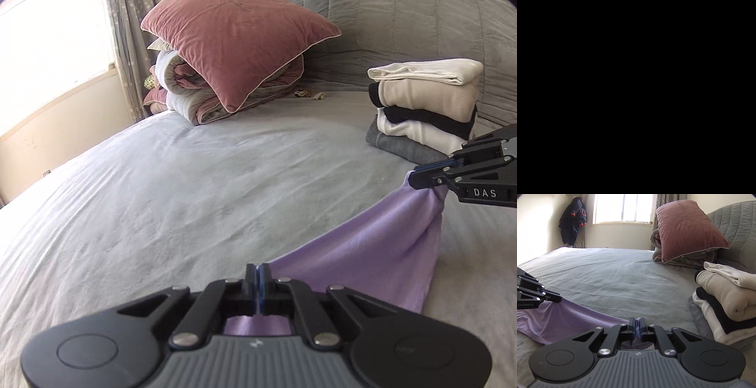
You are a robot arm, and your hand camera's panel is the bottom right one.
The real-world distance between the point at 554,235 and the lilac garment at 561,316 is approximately 2594 millimetres.
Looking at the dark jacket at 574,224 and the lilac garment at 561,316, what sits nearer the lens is the lilac garment.
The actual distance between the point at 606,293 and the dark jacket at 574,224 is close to 2385 millimetres.
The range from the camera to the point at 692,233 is 463 millimetres.
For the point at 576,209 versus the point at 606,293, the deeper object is the point at 576,209.
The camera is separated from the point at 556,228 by 1638 millimetres.
